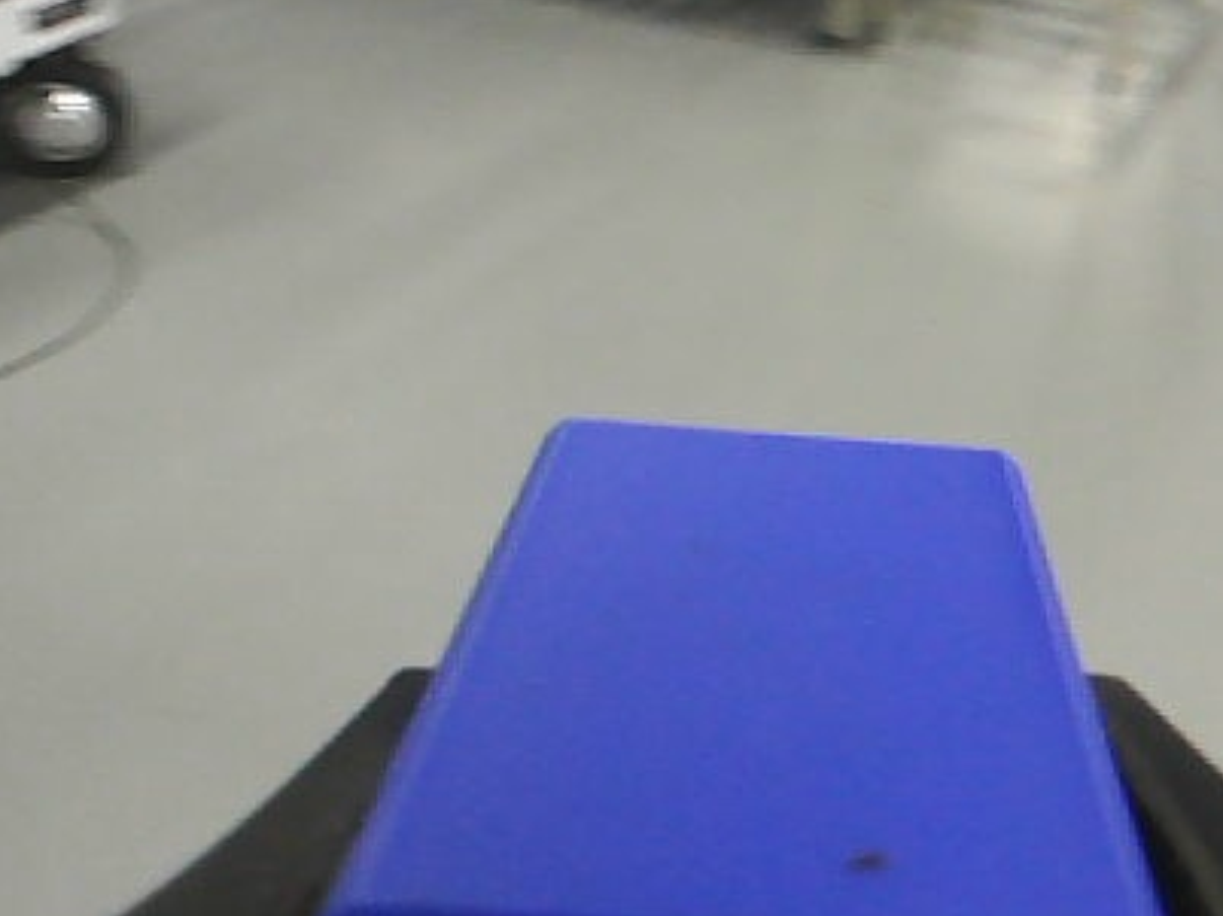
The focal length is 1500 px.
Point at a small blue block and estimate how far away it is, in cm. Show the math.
Pixel: (743, 884)
Edges: (378, 804), (1127, 804)
Size in pixels = 1127 - 378 = 749 px
Actual size ≈ 4.5 cm
Distance = focal length · actual size / size in pixels = 1500 · 4.5 / 749 = 9.0 cm
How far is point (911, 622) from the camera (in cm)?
11.1
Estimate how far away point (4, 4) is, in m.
2.133
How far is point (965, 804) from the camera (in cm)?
9.3
